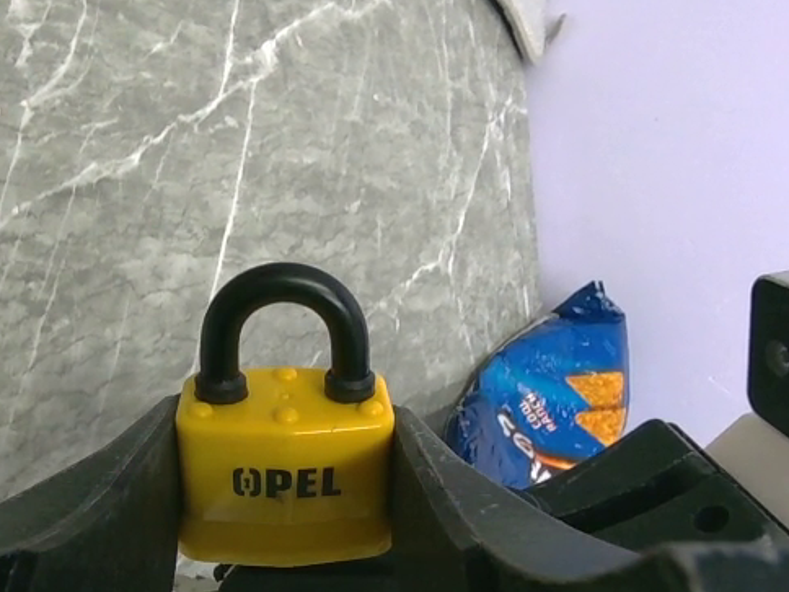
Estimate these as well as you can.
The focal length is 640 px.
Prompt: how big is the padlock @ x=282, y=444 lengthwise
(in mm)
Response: 61

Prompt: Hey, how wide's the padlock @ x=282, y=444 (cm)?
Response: 4.3

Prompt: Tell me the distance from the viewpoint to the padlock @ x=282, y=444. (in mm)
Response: 122

